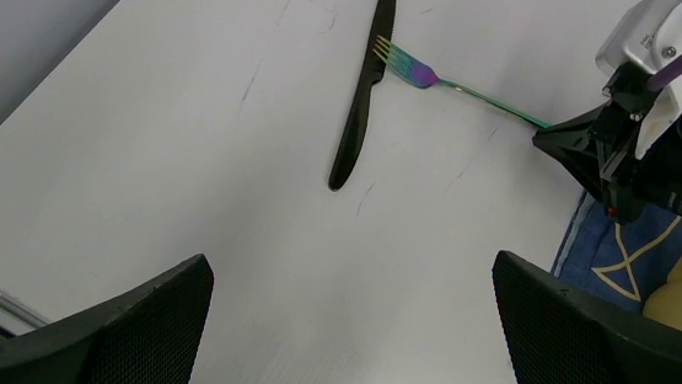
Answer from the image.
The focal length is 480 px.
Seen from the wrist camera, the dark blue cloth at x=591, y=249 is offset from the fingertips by 19 cm right.
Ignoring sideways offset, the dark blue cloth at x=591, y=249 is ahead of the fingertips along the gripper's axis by 14 cm.
